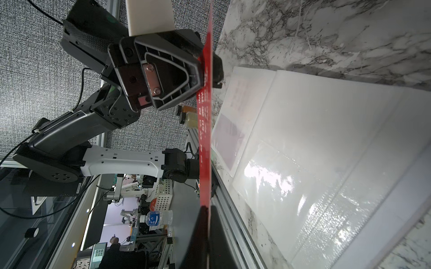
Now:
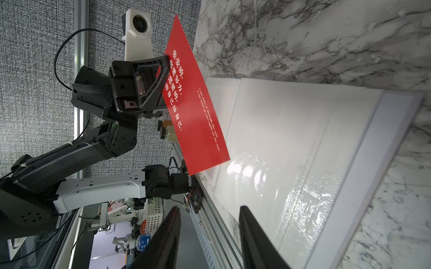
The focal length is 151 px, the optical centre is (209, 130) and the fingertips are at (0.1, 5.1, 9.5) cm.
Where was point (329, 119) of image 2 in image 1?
[383, 124]
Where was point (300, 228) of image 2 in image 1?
[329, 231]
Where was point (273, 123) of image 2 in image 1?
[310, 121]
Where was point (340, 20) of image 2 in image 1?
[415, 13]
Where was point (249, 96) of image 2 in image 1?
[285, 90]
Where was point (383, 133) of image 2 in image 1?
out of view
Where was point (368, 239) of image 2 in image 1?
[411, 254]
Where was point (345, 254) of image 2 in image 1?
[380, 265]
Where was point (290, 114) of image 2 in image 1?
[333, 114]
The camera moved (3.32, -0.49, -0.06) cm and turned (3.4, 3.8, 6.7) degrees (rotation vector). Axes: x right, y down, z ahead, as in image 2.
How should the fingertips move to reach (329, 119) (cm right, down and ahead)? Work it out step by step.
In image 1: (383, 124)
Lens distortion: small
Corrected for the turn = (383, 124) rotated by (-3.4, -3.8, -6.7) degrees = (359, 115)
Parallax in x = 359 − 329 = 30 px
Pixels from centre = 359 − 209 = 150 px
Depth = (focal length × move right − pixels from centre × move ahead) / parallax = (151 × 3.32 − 150 × (-0.06)) / 30 = (501.32 − (-9)) / 30 = 510.32 / 30 = 17.0 cm
Right of the camera ≈ 13.6 cm
Down from the camera ≈ -1.1 cm
From the fingertips = (right, down, depth) − fingertips = (13.6, -1.1, 17.0) − (0.1, 5.1, 9.5) = (13.5, -6.2, 7.5) cm
Between the fingers? no
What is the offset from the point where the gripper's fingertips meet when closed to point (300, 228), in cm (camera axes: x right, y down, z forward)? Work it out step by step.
In image 1: (329, 231)
Lens distortion: small
Corrected for the turn = (329, 231) rotated by (-3.4, -3.8, -6.7) degrees = (329, 225)
Parallax in x = 329 − 300 = 29 px
Pixels from centre = 329 − 209 = 120 px
Depth = (focal length × move right − pixels from centre × move ahead) / parallax = (151 × 3.32 − 120 × (-0.06)) / 29 = (501.32 − (-7.2)) / 29 = 508.52 / 29 = 17.5 cm
Right of the camera ≈ 10.6 cm
Down from the camera ≈ 10.7 cm
From the fingertips = (right, down, depth) − fingertips = (10.6, 10.7, 17.5) − (0.1, 5.1, 9.5) = (10.5, 5.6, 8.0) cm
Between the fingers? no
